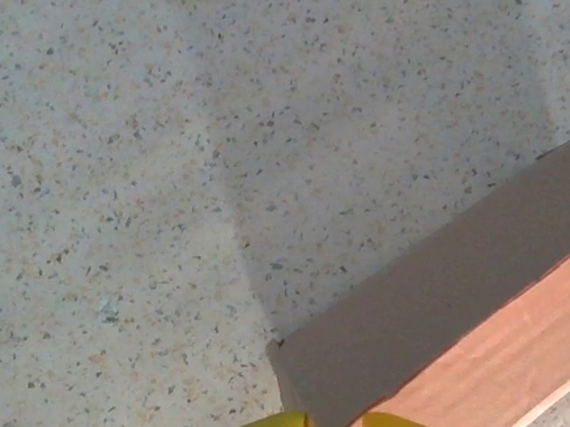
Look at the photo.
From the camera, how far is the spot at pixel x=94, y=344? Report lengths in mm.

213mm from the camera.

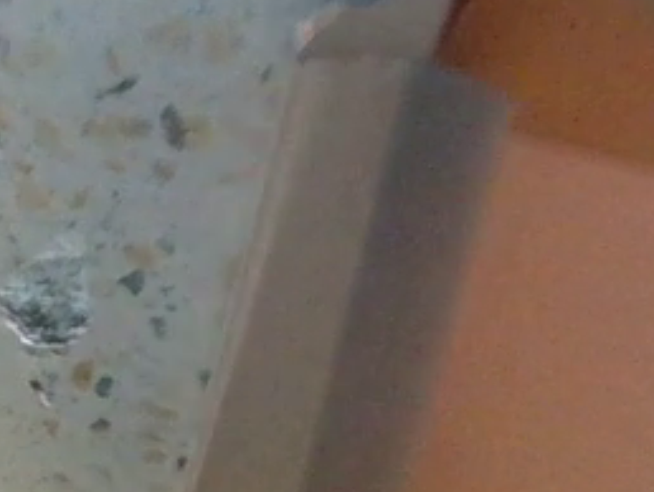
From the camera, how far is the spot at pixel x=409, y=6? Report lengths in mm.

93mm from the camera.

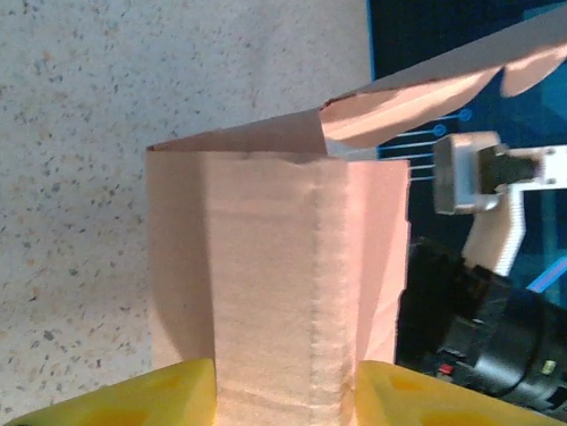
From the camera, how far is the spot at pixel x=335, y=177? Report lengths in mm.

76mm from the camera.

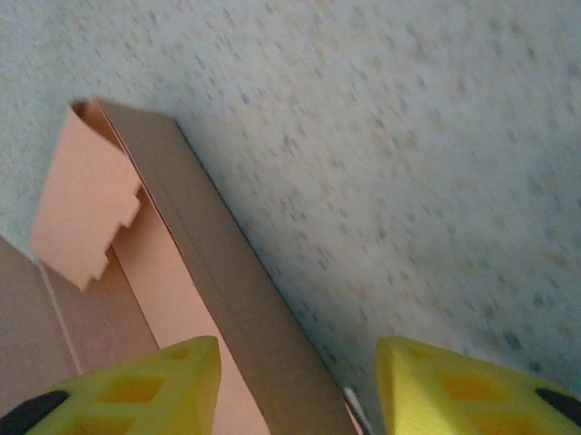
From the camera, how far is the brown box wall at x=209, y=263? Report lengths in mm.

127mm from the camera.

